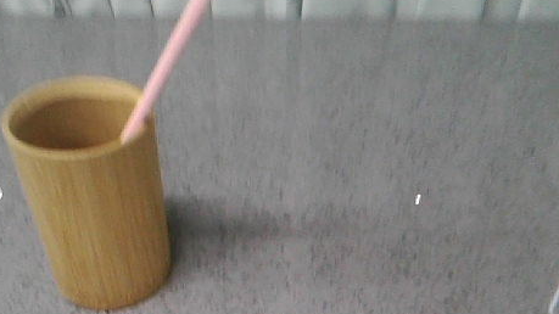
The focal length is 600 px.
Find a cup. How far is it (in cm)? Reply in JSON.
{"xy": [93, 189], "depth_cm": 32.5}
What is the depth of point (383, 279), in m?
0.42
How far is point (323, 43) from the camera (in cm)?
67.2
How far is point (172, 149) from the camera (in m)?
0.53
